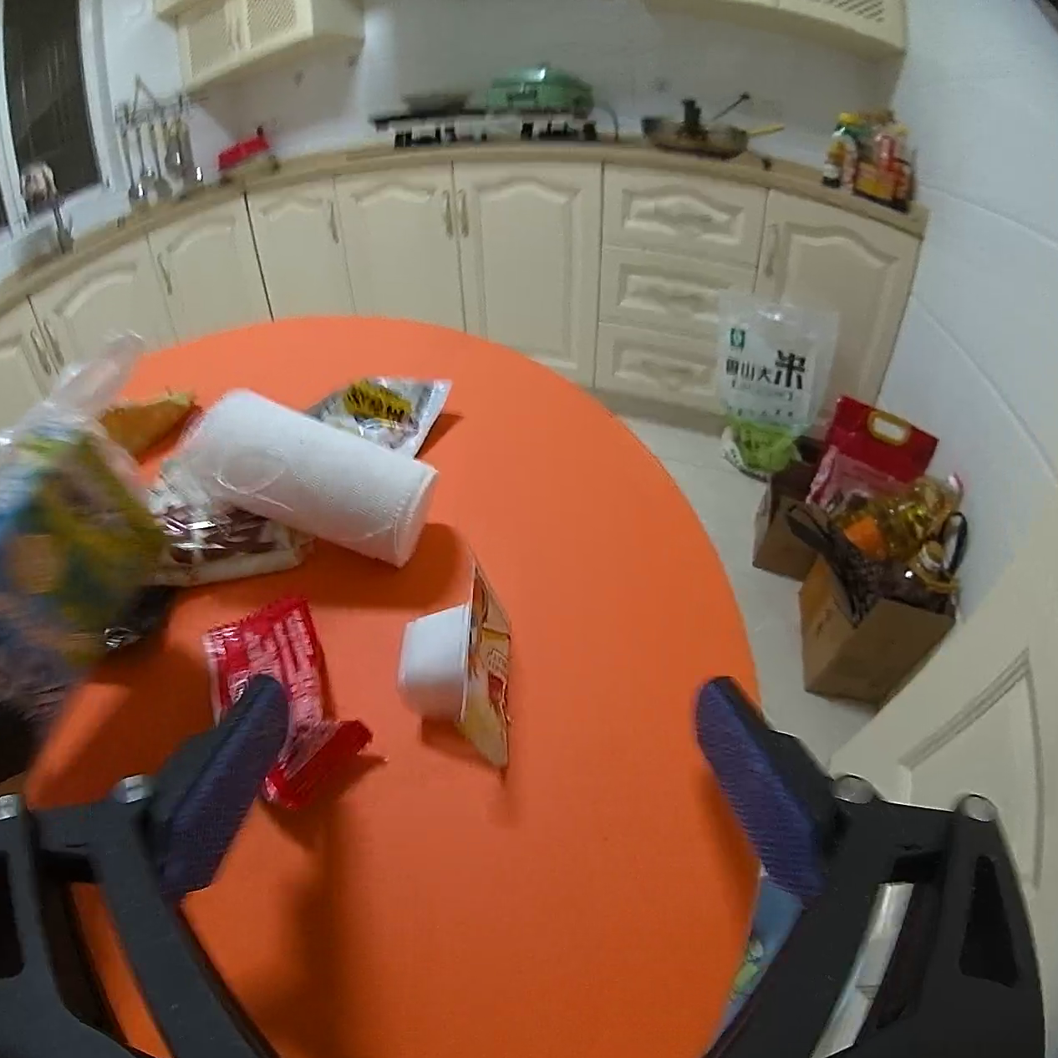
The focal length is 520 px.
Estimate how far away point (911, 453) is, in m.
0.812
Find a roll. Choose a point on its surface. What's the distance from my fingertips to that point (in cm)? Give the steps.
Where the fingertips would meet: pixel (496, 682), depth ≈ 12.9 cm
Roll: pixel (273, 461), depth ≈ 15.5 cm
Ahead = object depth - fingertip depth = 15.5 - 12.9 = 2.6 cm
Right of the fingertips ≈ -7.1 cm
Down from the fingertips ≈ -6.1 cm
Total distance = sqrt(ahead^2 + right^2 + down^2) = sqrt(2.6^2 + (-7.1)^2 + (-6.1)^2) = 9.7 cm
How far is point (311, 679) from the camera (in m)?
0.143
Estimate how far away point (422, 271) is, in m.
1.495
